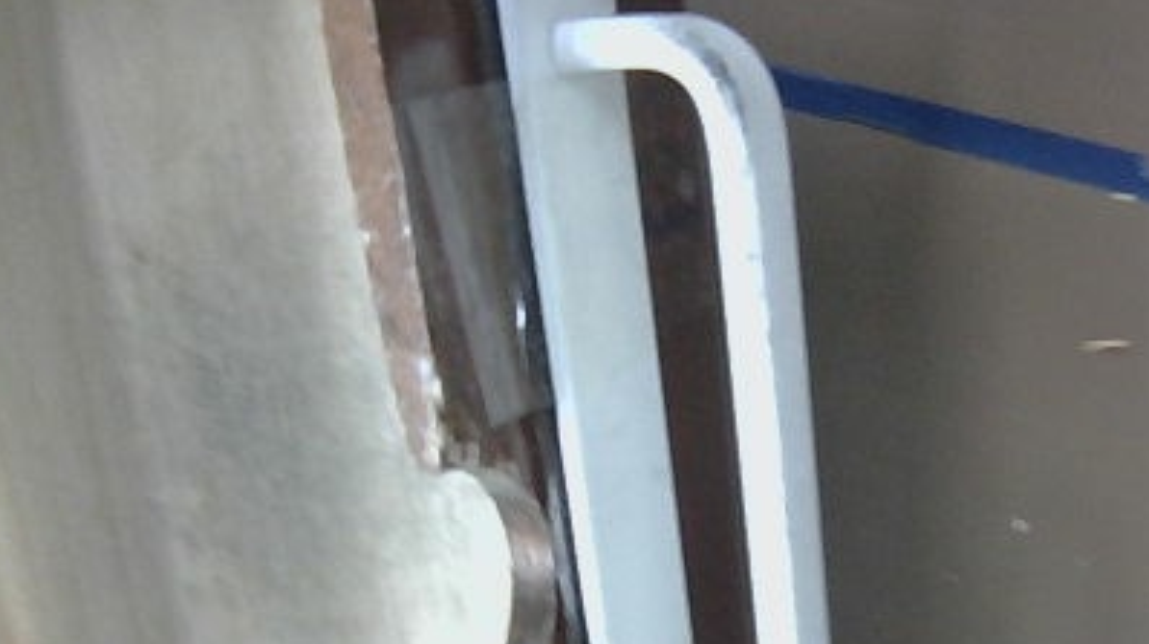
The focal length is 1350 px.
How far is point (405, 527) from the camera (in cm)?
30.0
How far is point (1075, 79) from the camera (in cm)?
30.5
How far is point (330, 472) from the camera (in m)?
0.312
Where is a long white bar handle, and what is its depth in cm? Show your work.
Location: (567, 41)
Edges: (566, 467), (809, 432)
Apparent size = √((809 − 566)² + (467 − 432)²) = 246 px
Actual size ≈ 3.8 cm
Depth = focal length × actual size / apparent size = 1350 × 3.8 / 246 = 20.9 cm
